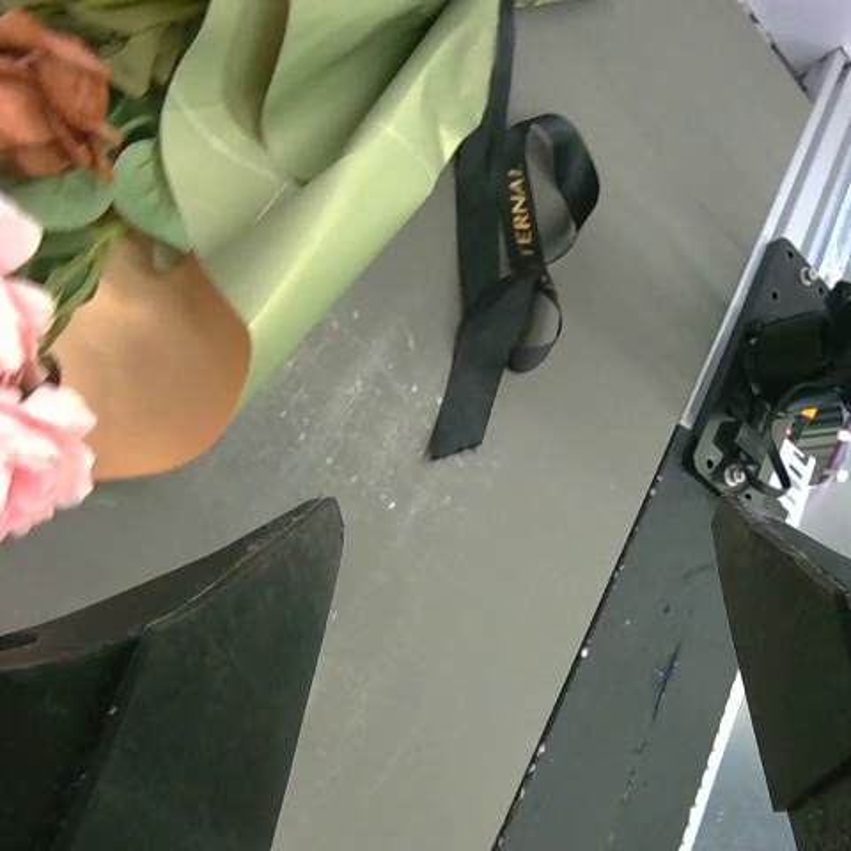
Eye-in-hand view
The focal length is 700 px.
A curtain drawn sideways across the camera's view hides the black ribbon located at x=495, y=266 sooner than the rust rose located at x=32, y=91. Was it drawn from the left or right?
right
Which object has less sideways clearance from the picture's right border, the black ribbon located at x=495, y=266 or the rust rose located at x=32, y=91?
the black ribbon
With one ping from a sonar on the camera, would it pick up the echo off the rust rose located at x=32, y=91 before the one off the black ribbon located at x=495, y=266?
yes
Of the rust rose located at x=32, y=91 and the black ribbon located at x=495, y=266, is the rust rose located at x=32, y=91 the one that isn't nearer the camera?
no
